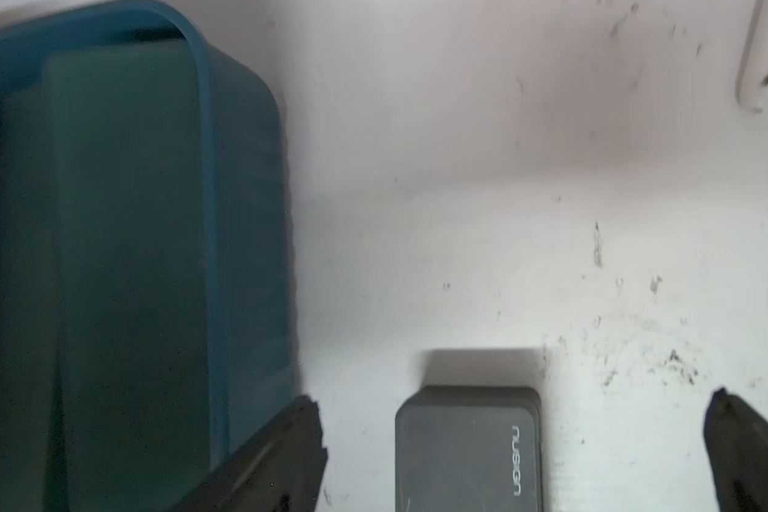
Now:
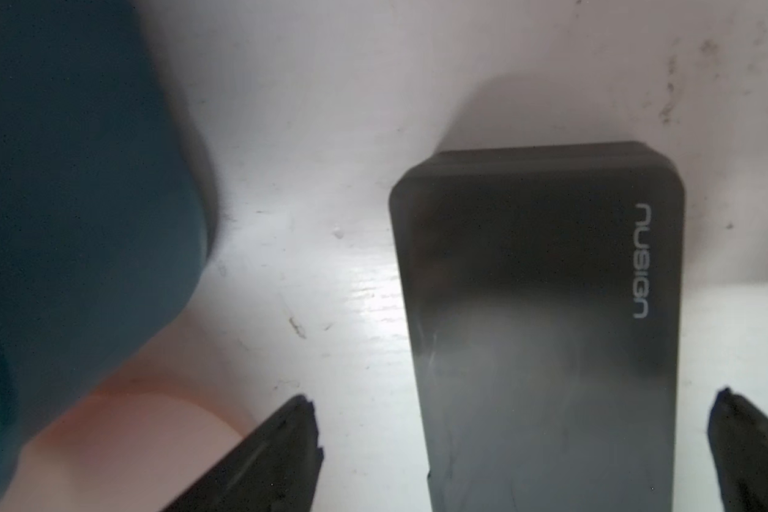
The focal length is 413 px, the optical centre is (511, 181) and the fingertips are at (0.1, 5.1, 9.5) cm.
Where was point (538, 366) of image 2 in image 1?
out of view
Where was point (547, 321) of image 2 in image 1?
[470, 494]
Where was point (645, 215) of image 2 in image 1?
[517, 433]
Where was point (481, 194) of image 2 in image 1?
[440, 414]
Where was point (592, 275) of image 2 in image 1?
[494, 466]
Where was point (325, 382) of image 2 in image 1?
out of view
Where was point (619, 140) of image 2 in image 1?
[520, 385]
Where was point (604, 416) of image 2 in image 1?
out of view
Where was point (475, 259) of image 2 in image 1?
[436, 452]
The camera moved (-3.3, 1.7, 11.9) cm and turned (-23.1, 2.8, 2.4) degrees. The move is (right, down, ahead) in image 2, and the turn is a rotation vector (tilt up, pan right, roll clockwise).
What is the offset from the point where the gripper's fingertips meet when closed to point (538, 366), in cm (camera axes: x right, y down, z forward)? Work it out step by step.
Match in image 1: out of view, so can't triangulate
Depth ≈ 10.3 cm
Right of the camera ≈ 0.7 cm
Down from the camera ≈ 4.3 cm
Offset = (right, down, depth) − fingertips = (0.7, 4.3, 10.3) − (0.1, 5.1, 9.5) = (0.6, -0.8, 0.8) cm
Between the fingers? maybe
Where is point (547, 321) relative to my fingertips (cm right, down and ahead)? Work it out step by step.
Match in image 1: (470, 494)
Lens distortion: small
Corrected for the turn = (470, 494) rotated by (23.1, -2.8, -2.4) degrees = (466, 287)
Disparity in x = 466 − 547 = -81 px
Pixels from centre = 466 − 511 = -45 px
Depth = (focal length × move right − pixels from centre × move ahead) ÷ disparity = (413 × (-3.3) − (-45) × 11.9) ÷ (-81) = (-1362.9 − (-535.5)) ÷ (-81) = -827.4 ÷ (-81) = 10.2 cm
Right of the camera ≈ 0.9 cm
Down from the camera ≈ 3.2 cm
Offset = (right, down, depth) − fingertips = (0.9, 3.2, 10.2) − (0.1, 5.1, 9.5) = (0.8, -1.9, 0.7) cm
Between the fingers? maybe
